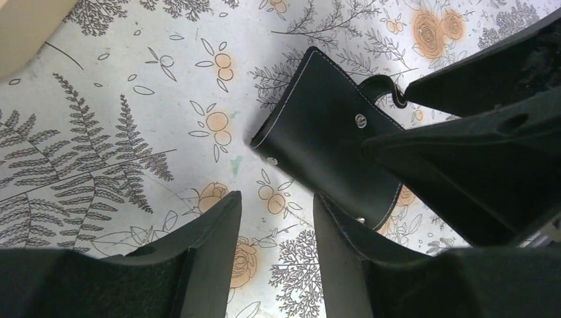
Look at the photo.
Query: How far away does point x=443, y=201 sit from the point where this was shot?
Result: It's roughly 5.5 inches from the lens.
Query: Estimate the camera's range to point x=533, y=177.
Result: Roughly 4.1 inches from the viewpoint.
Query: How far away from the viewer does point x=531, y=132 sit?
Result: Maybe 3.4 inches.
Query: Where along the depth axis is point x=413, y=40, counting from the camera?
Result: The depth is 9.6 inches.
Query: What's the distance to point x=34, y=144 from the camera position?
Result: Its depth is about 4.9 inches.
Query: Depth estimate for point x=384, y=52, please.
Result: It's roughly 8.9 inches from the lens.
Query: Point x=533, y=177 and point x=70, y=93: distance?
Result: Best guess: 7.8 inches.
